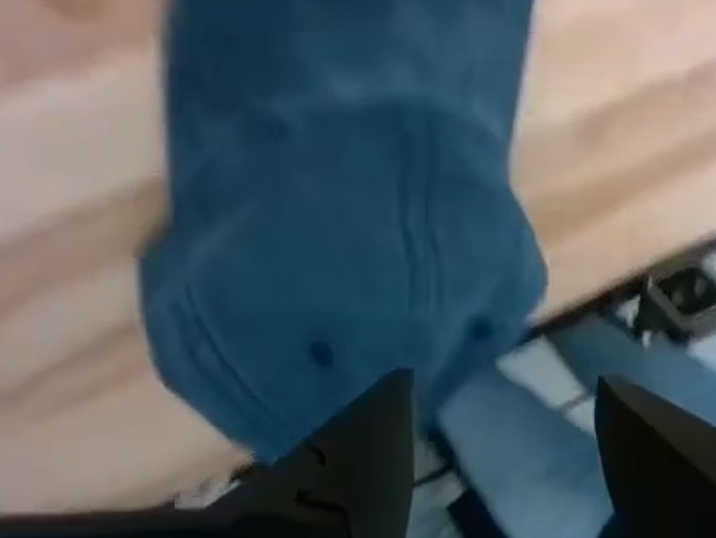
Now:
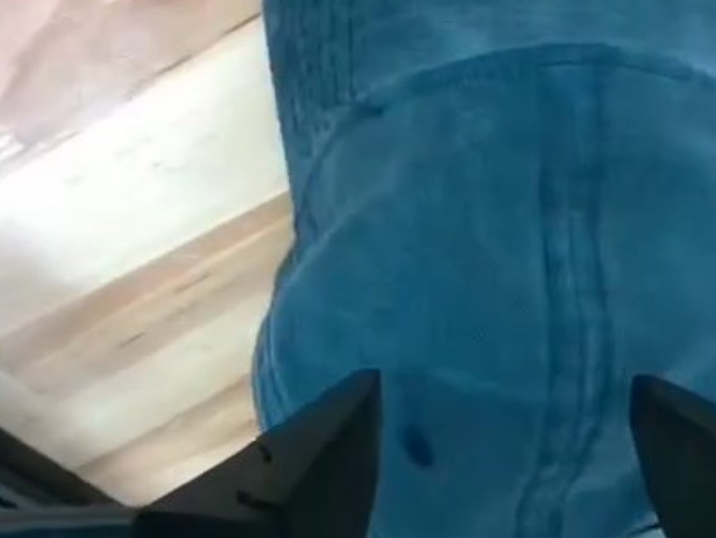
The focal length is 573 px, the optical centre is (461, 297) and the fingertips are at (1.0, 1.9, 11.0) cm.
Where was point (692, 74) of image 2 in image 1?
[478, 122]
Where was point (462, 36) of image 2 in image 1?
[347, 91]
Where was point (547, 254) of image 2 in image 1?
[404, 229]
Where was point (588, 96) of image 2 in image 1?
[427, 135]
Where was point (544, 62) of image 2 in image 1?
[403, 114]
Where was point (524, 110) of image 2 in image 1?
[387, 139]
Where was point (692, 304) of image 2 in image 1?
[488, 255]
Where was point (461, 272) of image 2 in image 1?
[354, 237]
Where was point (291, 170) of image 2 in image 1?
[175, 161]
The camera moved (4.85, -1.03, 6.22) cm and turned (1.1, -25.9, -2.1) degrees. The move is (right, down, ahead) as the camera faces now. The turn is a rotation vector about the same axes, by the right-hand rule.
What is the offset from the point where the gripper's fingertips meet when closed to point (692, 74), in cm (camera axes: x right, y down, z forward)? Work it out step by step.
In image 1: (478, 122)
Lens distortion: small
Corrected for the turn = (478, 122) rotated by (-1.1, 25.9, 2.1) degrees = (767, 118)
Shift in x = 767 − 692 = 75 px
Pixels from centre = 767 − 461 = 306 px
Depth = (focal length × move right − pixels from centre × move ahead) / shift = (573 × 4.85 − 306 × 6.22) / 75 = (2779.05 − 1903.32) / 75 = 875.73 / 75 = 11.7 cm
Right of the camera = (x − centre x) × depth / focal length = (692 − 461) × 11.7 / 573 = 4.7 cm
Down from the camera = (y − centre y) × depth / focal length = (74 − 297) × 11.7 / 573 = -4.6 cm
Offset = (right, down, depth) − fingertips = (4.7, -4.6, 11.7) − (1.0, 1.9, 11.0) = (3.7, -6.5, 0.7) cm
If I closed now, would that point be between the fingertips? no
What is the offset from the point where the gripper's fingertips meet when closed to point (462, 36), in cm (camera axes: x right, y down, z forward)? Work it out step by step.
In image 1: (347, 91)
Lens distortion: small
Corrected for the turn = (347, 91) rotated by (-1.1, 25.9, 2.1) degrees = (618, 101)
Shift in x = 618 − 462 = 156 px
Pixels from centre = 618 − 461 = 157 px
Depth = (focal length × move right − pixels from centre × move ahead) / shift = (573 × 4.85 − 157 × 6.22) / 156 = (2779.05 − 976.54) / 156 = 1802.51 / 156 = 11.6 cm
Right of the camera = (x − centre x) × depth / focal length = (462 − 461) × 11.6 / 573 = 0.0 cm
Down from the camera = (y − centre y) × depth / focal length = (36 − 297) × 11.6 / 573 = -5.3 cm
Offset = (right, down, depth) − fingertips = (0.0, -5.3, 11.6) − (1.0, 1.9, 11.0) = (-1.0, -7.2, 0.6) cm
If I closed now, would that point be between the fingertips? no
